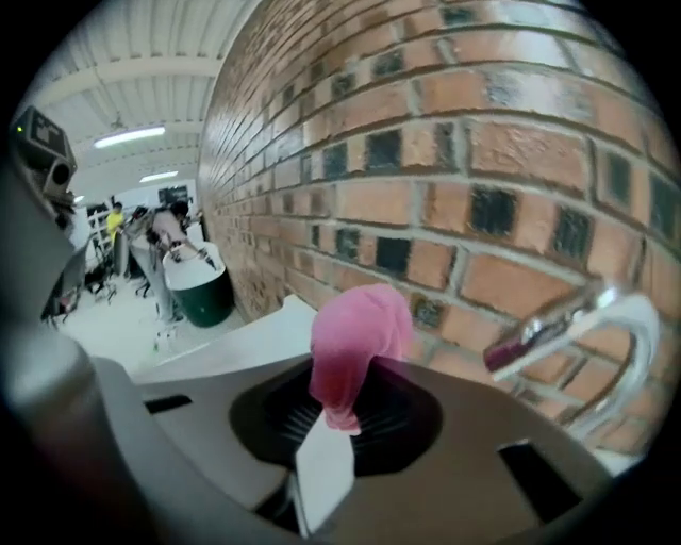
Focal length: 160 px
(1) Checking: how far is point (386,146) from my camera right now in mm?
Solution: 151
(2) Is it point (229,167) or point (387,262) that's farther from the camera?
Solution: point (229,167)
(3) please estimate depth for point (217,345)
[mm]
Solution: 276
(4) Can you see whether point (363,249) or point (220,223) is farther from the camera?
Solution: point (220,223)
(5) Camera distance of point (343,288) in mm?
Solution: 270
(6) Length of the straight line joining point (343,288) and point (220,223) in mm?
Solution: 1263
